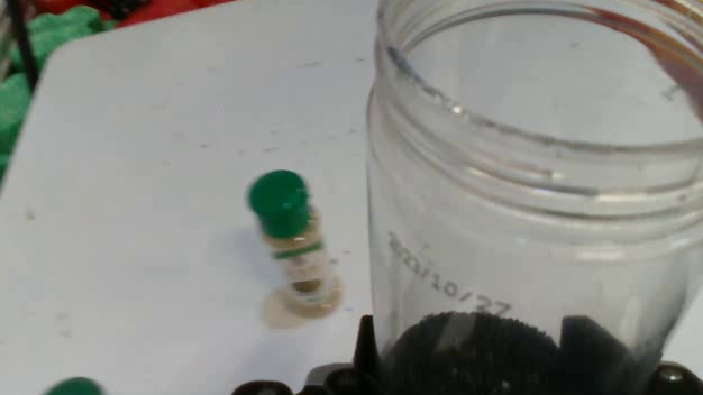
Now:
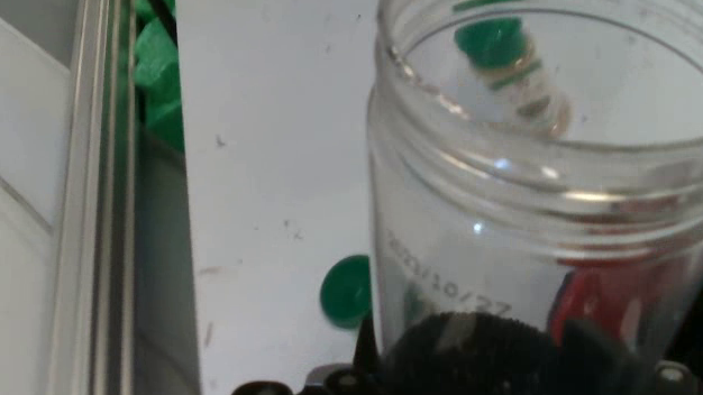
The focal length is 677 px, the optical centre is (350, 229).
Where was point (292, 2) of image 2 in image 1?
[153, 109]
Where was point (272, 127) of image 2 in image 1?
[87, 217]
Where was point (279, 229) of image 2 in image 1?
[50, 319]
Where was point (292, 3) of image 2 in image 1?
[153, 110]
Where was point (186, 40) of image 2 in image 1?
[41, 106]
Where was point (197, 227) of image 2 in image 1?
out of view
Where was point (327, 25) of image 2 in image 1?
[176, 141]
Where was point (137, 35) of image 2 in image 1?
[3, 80]
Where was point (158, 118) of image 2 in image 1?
out of view
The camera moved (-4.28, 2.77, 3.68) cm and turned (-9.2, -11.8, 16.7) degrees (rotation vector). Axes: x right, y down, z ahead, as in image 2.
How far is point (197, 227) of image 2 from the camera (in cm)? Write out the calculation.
In image 1: out of view, so can't triangulate
Estimated depth: about 54.9 cm
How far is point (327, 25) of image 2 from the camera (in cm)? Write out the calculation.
In image 1: (176, 141)
Lens distortion: small
Corrected for the turn = (176, 141) rotated by (9.2, 11.8, -16.7) degrees = (281, 68)
Shift in x = 281 - 327 = -46 px
Pixels from centre = 281 - 350 = -69 px
Depth = (focal length * move right - pixels from centre * move ahead) / shift = (677 * (-4.28) - (-69) * 3.68) / (-46) = (-2897.56 - (-253.92)) / (-46) = -2643.64 / (-46) = 57.5 cm
